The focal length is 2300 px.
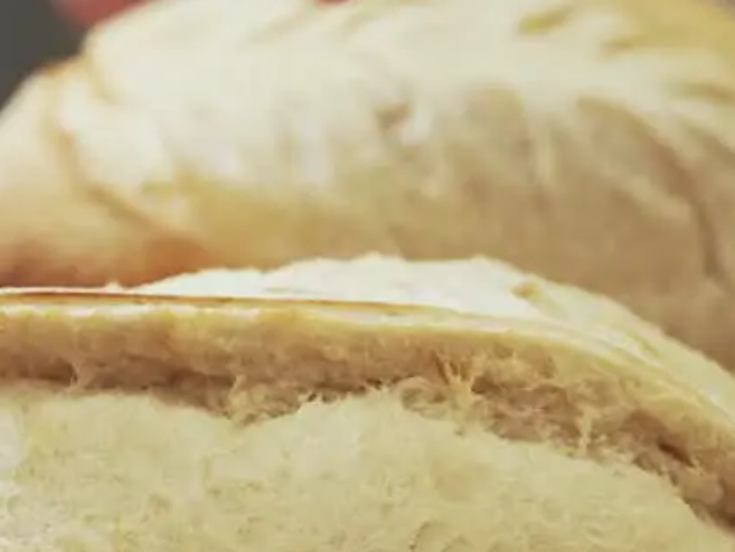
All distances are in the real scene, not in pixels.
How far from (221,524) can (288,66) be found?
28 cm

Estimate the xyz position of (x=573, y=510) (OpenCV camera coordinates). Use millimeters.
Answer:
(58, 66, 649)

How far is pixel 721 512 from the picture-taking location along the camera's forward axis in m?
0.68

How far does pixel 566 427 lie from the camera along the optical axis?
0.67 m

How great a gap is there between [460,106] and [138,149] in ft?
0.39

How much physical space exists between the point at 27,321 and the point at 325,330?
0.09 metres

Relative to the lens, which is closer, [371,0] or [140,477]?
[140,477]

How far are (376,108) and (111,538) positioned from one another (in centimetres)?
26

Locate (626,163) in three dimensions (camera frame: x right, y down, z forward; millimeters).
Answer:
(95, -41, 841)

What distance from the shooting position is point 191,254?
2.68 feet

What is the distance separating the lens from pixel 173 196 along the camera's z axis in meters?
0.83

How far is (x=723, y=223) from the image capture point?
2.78 ft

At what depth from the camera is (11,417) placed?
66 cm

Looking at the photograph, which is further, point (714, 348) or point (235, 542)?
point (714, 348)

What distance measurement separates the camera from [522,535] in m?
0.64

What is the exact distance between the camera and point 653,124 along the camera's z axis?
0.84 m

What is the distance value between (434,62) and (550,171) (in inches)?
2.7

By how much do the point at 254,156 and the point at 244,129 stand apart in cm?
2

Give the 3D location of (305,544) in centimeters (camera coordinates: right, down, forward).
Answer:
(-2, 7, 64)

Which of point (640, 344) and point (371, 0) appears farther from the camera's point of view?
point (371, 0)

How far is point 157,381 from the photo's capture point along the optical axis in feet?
2.20
